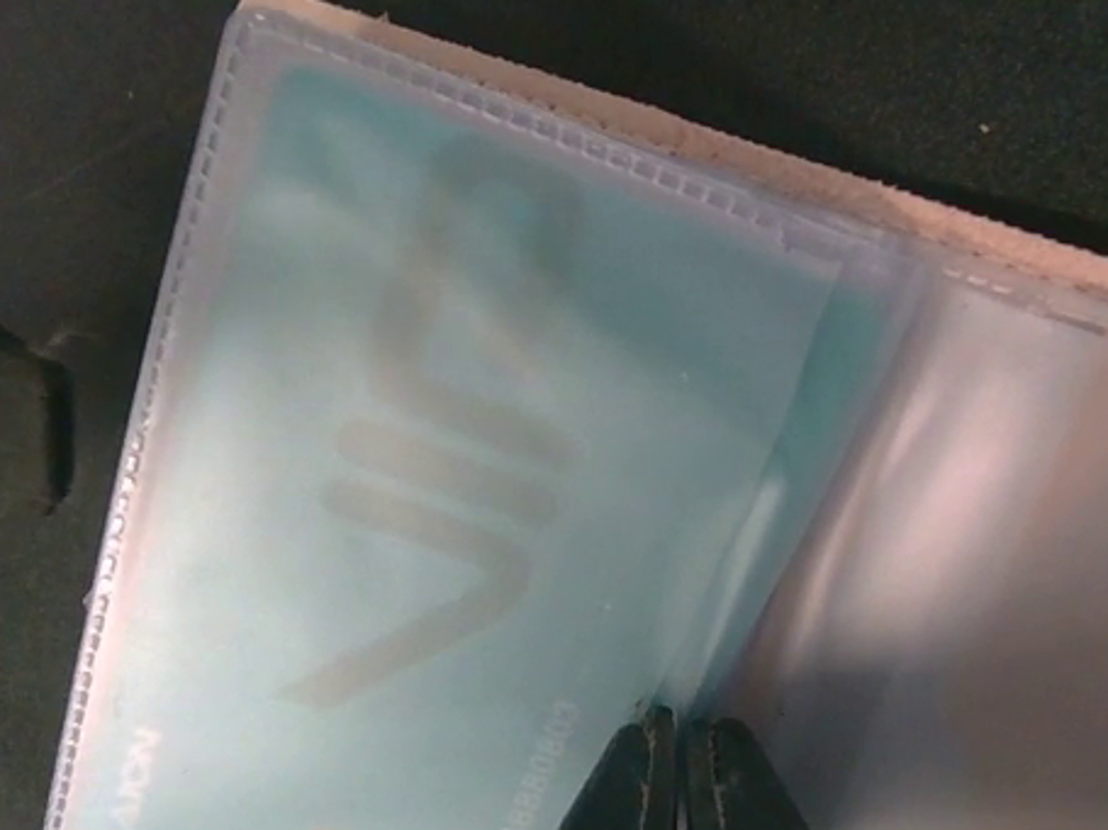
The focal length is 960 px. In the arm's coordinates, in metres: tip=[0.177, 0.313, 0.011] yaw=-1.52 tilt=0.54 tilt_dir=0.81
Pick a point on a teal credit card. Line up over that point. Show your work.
Teal credit card: pixel (502, 395)
Where the gripper would land: (685, 772)
Gap right in the image ≈ -0.018 m
Gap up in the image ≈ 0.038 m
Image right, in the arm's axes = (cos(yaw), sin(yaw)) = (cos(-1.52), sin(-1.52)) = (0.051, -0.999)
Image up, in the arm's axes = (-sin(yaw), cos(yaw)) = (0.999, 0.051)
Move = gap right * image right + gap up * image up = -0.018 * (0.051, -0.999) + 0.038 * (0.999, 0.051) = (0.037, 0.020) m
Target = tip + move = (0.177, 0.313) + (0.037, 0.020) = (0.214, 0.333) m
Length of the move = sqrt(0.037^2 + 0.020^2) = 0.042 m
Lined up to begin with (within 0.02 m)? 0.042 >= 0.02, so no
